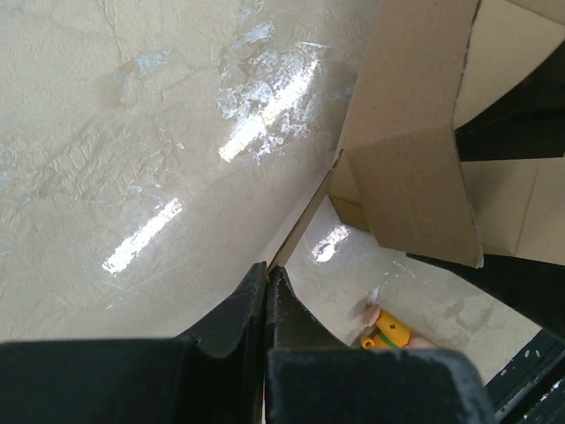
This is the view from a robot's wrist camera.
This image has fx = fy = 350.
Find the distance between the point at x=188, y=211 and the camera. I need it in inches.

about 9.2 in

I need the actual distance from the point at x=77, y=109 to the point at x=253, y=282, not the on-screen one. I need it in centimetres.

about 18.5 cm

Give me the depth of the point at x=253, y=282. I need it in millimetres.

about 117 mm

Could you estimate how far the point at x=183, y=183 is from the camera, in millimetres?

about 231 mm

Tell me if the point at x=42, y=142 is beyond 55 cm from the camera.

no

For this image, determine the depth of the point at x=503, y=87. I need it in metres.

about 0.246 m

